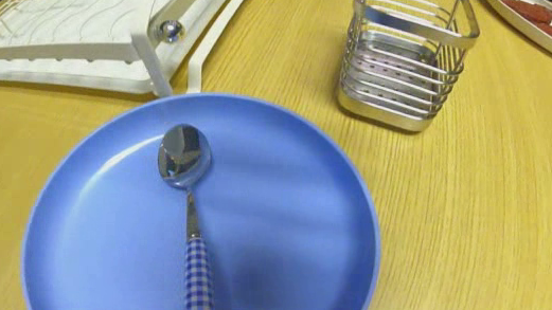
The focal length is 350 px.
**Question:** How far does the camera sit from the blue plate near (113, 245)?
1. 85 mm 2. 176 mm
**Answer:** 2. 176 mm

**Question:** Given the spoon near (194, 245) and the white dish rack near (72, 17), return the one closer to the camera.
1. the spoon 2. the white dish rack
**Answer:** 1. the spoon

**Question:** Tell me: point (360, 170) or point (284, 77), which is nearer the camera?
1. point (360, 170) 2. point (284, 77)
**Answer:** 1. point (360, 170)

